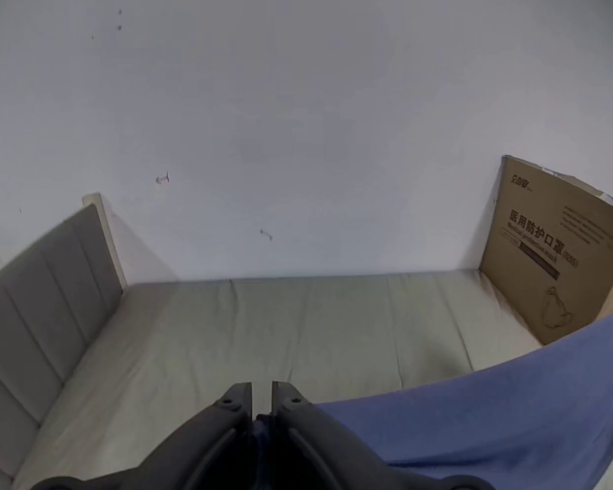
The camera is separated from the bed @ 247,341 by 71.2 cm.
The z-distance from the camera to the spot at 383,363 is 65.8 cm.
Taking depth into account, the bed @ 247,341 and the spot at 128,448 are 40.8 cm apart.
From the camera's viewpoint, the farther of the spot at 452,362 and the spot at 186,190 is the spot at 186,190.
